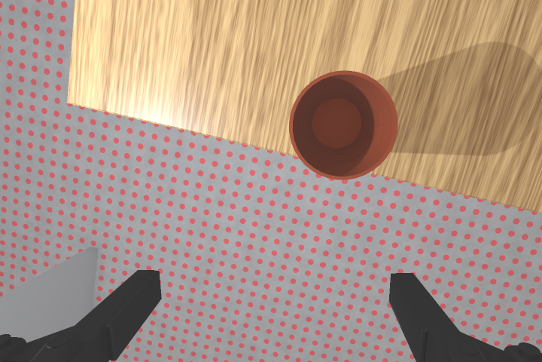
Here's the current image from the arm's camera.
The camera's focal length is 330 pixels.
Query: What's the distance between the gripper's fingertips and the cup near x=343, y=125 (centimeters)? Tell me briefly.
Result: About 27.6 cm straight-line.
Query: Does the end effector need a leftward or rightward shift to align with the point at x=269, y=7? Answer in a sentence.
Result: Pretty sure it's left.
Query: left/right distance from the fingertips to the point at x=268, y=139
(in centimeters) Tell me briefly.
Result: Estimate: 2.8 cm left.
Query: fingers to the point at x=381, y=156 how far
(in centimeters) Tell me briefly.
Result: Approximately 17.8 cm.
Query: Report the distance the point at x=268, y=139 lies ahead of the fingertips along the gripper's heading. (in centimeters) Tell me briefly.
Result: Still 27.4 cm.
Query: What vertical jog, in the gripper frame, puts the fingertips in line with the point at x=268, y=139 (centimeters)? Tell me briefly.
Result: Around 3.1 cm up, I think.
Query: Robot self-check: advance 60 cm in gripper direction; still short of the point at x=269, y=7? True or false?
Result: false
